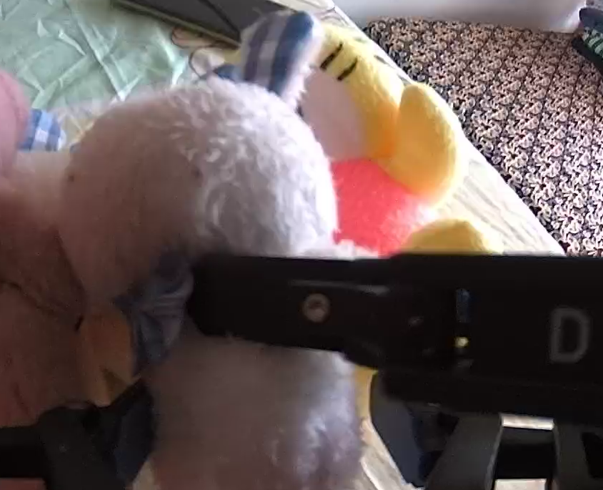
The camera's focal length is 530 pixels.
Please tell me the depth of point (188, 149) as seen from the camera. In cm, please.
10.6 centimetres
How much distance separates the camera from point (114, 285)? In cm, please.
11.6 centimetres
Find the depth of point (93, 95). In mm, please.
301 millimetres
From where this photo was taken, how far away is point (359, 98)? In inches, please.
7.4 inches
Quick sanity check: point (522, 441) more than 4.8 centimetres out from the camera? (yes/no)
yes
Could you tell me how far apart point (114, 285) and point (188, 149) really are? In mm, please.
36 millimetres
